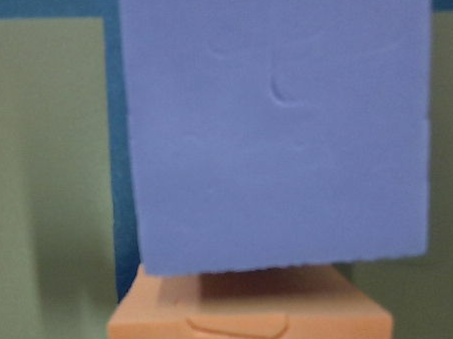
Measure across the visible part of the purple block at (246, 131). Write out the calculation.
Real size ≈ 5.7 cm
Opposite edges: (129, 131), (428, 131)
Size in the image = 428 − 129 = 299 px
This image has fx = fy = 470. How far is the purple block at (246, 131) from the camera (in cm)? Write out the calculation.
Depth = focal length × real size ÷ size in the image = 470 × 5.7 ÷ 299 = 9.0 cm
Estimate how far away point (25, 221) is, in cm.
15.7
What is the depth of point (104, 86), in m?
0.150
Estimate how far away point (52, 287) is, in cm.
16.2
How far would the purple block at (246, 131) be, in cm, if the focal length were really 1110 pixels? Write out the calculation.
Depth = focal length × real size ÷ size in the image = 1110 × 5.7 ÷ 299 = 21.2 cm
